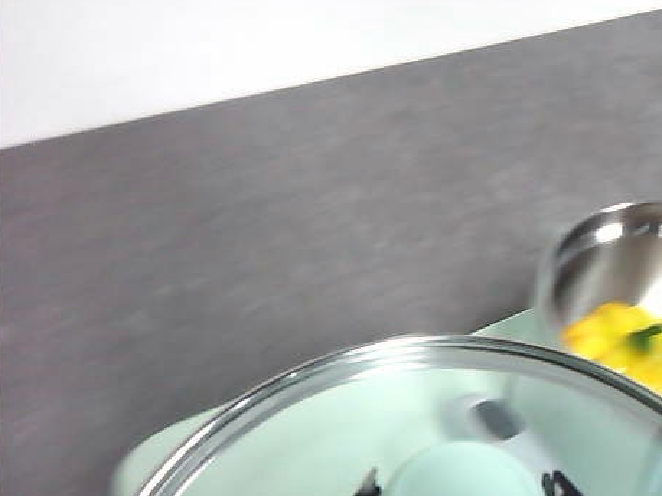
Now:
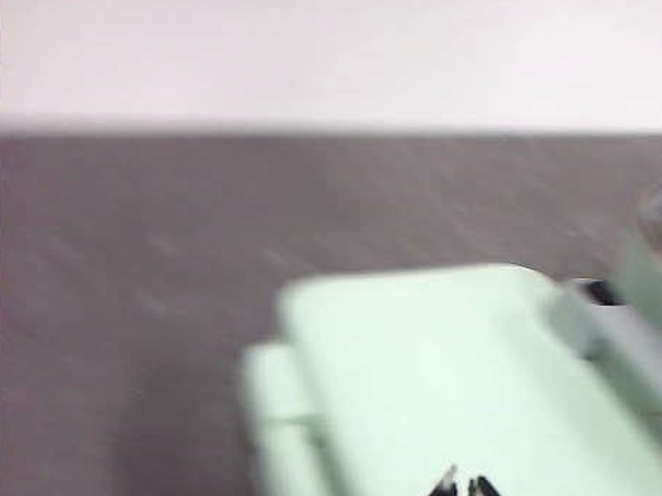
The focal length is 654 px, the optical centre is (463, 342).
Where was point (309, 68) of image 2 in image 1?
[138, 37]
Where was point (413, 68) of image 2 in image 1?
[268, 10]
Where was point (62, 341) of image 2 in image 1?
out of view
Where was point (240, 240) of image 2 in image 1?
[92, 299]
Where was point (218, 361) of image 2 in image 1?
[85, 487]
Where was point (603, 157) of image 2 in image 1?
[514, 79]
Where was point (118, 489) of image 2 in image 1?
out of view
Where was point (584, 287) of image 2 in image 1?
[474, 406]
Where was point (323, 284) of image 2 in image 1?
[167, 432]
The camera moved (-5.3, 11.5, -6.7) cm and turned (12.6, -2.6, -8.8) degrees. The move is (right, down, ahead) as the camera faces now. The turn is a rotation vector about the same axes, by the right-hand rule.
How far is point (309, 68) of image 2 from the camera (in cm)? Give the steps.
Same point in image 1: (138, 37)
Lens distortion: small
With the camera's turn undone = (138, 37) rotated by (-12.6, 2.6, 8.8) degrees = (233, 163)
Disparity in y = 163 − 68 = 95 px
Pixels from centre = 163 − 342 = -179 px
Depth = (focal length × move down − pixels from centre × move ahead) / disparity = (654 × 11.5 − (-179) × (-6.7)) / 95 = (7521 − 1199.3) / 95 = 6321.7 / 95 = 66.5 cm
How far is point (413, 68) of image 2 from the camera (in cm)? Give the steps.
Same point in image 1: (268, 10)
Lens distortion: small
With the camera's turn undone = (268, 10) rotated by (-12.6, 2.6, 8.8) degrees = (352, 156)
Disparity in y = 156 − 68 = 88 px
Pixels from centre = 156 − 342 = -186 px
Depth = (focal length × move down − pixels from centre × move ahead) / disparity = (654 × 11.5 − (-186) × (-6.7)) / 88 = (7521 − 1246.2) / 88 = 6274.8 / 88 = 71.3 cm
